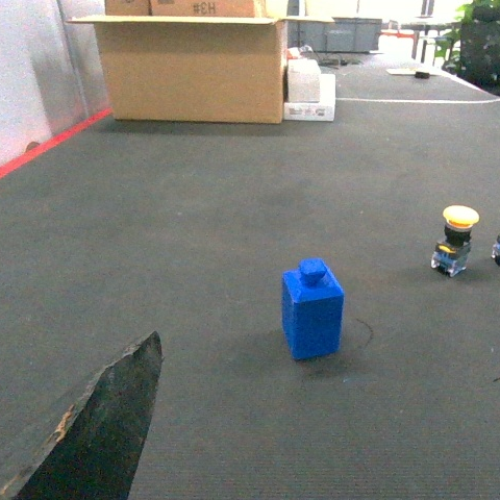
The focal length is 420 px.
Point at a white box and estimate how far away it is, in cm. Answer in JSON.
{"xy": [303, 72], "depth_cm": 110.1}
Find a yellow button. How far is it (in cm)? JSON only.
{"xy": [458, 216], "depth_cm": 47.1}
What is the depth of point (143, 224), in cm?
62.2
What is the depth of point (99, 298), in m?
0.467
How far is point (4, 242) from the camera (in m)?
0.575
